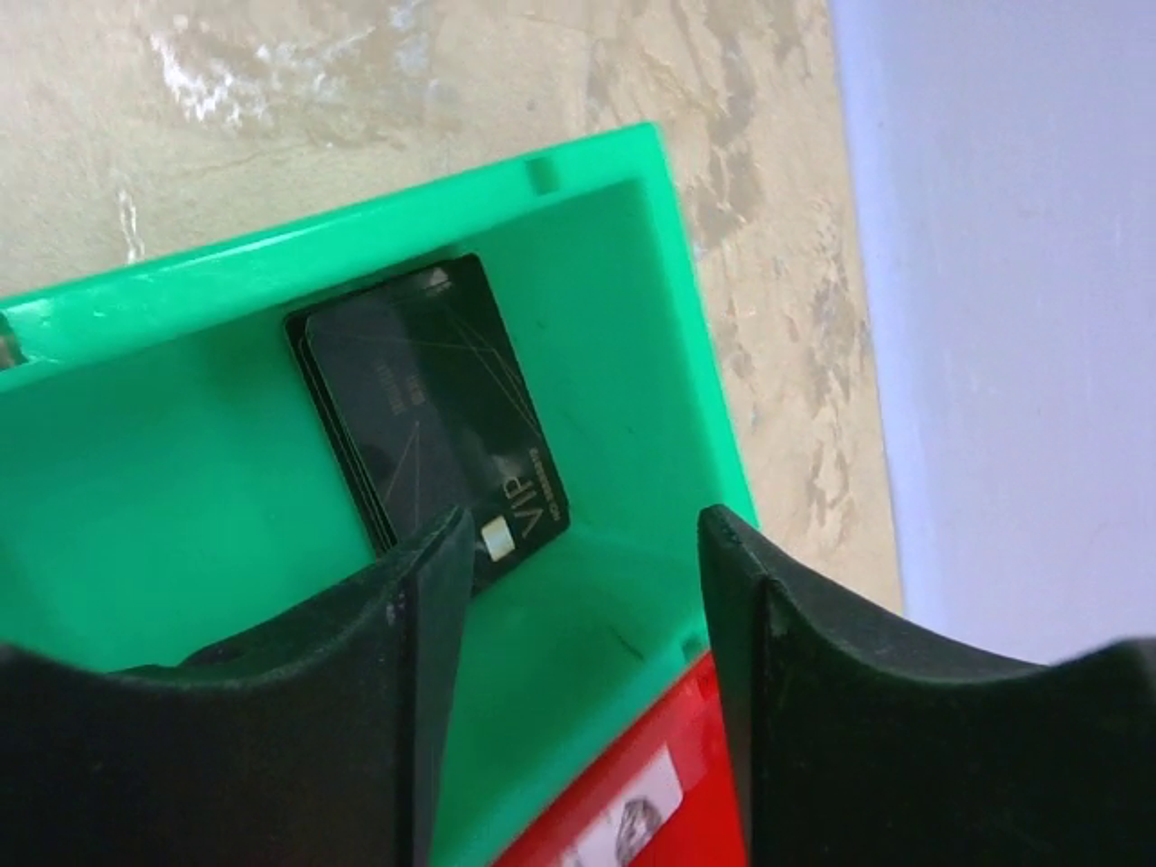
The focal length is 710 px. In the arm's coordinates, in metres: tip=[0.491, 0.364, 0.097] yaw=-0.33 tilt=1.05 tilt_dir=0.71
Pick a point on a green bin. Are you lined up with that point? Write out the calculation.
Green bin: at (177, 506)
Where the gripper would land if lowered vertically: (437, 493)
Gap right in the picture ≈ -0.061 m
Gap up in the picture ≈ 0.000 m
Picture right, in the arm's axes = (cos(yaw), sin(yaw)) = (cos(-0.33), sin(-0.33)) = (0.946, -0.324)
Picture up, in the arm's axes = (-sin(yaw), cos(yaw)) = (0.324, 0.946)
Move = gap right × picture right + gap up × picture up = -0.061 × (0.946, -0.324) + 0.000 × (0.324, 0.946) = (-0.058, 0.020) m
New position = tip + move = (0.491, 0.364) + (-0.058, 0.020) = (0.433, 0.384) m
Distance to move = √((-0.058)² + 0.020²) = 0.061 m
Lined up (within 0.02 m)? 0.061 ≥ 0.02, so no
